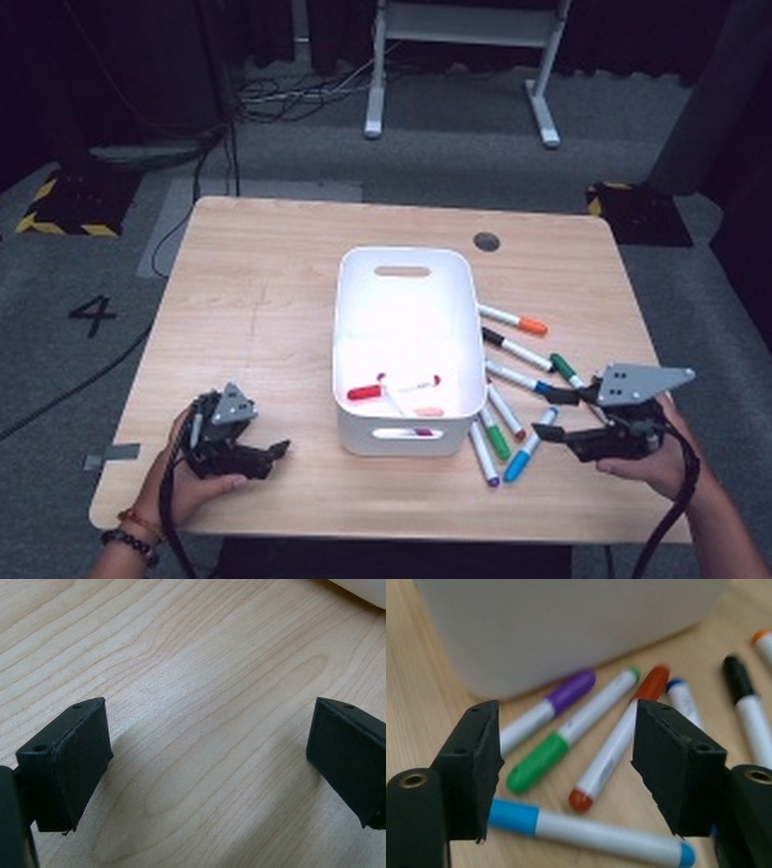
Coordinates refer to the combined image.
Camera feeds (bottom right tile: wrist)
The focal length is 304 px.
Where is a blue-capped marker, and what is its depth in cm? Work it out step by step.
Pixel: (583, 831)
Endpoints: (589, 849), (595, 822)
Apparent size = √((595 − 589)² + (849 − 822)²) = 28 px
Physical size ≈ 1.5 cm
Distance from the camera = focal length × physical size / apparent size = 304 × 1.5 / 28 = 16.3 cm
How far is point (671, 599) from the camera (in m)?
0.217
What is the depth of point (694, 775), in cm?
7.1
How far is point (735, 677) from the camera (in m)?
0.238
